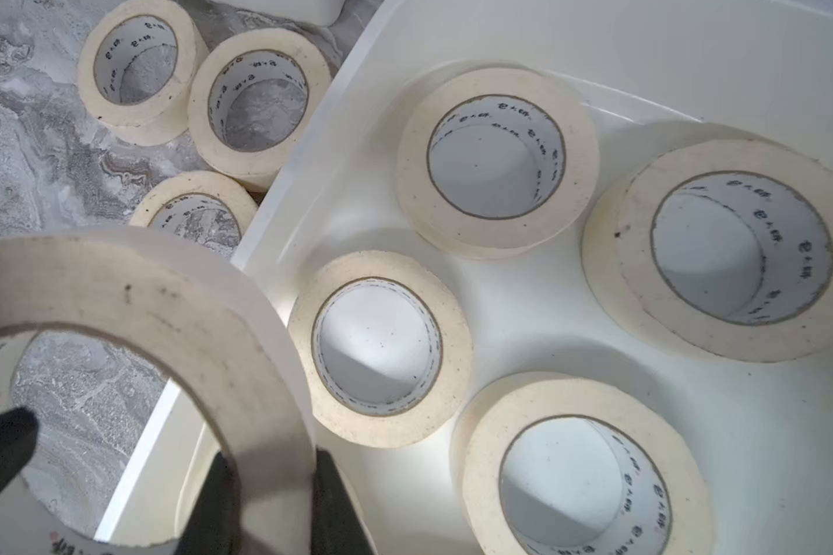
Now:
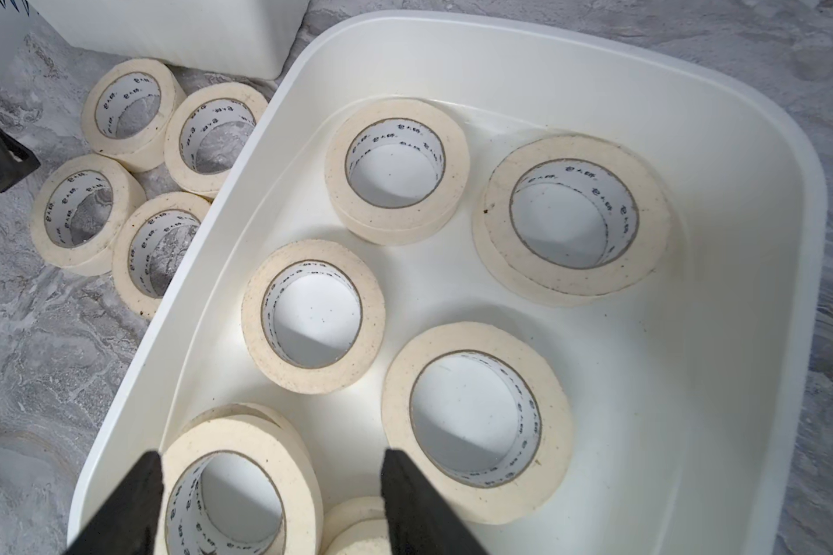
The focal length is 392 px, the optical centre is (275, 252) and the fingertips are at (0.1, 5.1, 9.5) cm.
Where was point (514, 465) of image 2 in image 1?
out of view
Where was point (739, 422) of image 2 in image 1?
out of view
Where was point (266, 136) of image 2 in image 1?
[334, 113]
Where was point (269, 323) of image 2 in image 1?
[317, 348]
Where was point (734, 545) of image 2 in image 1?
out of view
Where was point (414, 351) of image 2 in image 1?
[509, 409]
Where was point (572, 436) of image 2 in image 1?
[711, 539]
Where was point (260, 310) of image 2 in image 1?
[311, 335]
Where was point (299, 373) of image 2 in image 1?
[358, 421]
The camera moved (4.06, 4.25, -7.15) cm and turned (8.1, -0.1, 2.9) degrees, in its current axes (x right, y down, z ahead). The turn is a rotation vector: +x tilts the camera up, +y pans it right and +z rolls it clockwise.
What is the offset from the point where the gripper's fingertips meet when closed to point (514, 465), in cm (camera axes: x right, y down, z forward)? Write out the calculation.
Same point in image 1: out of view, so can't triangulate
Depth ~ 26.1 cm
Right of the camera ~ 16.0 cm
Down from the camera ~ 13.3 cm
Offset = (right, down, depth) - fingertips = (16.0, 13.3, 26.1) - (0.1, 5.1, 9.5) = (15.9, 8.2, 16.6) cm
Would the fingertips close on that exact spot? no
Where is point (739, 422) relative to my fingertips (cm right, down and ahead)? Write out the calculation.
Same point in image 1: out of view, so can't triangulate
Depth ~ 20.5 cm
Right of the camera ~ 24.3 cm
Down from the camera ~ 8.4 cm
Offset = (right, down, depth) - fingertips = (24.3, 8.4, 20.5) - (0.1, 5.1, 9.5) = (24.2, 3.3, 11.0) cm
Would the fingertips close on that exact spot? no
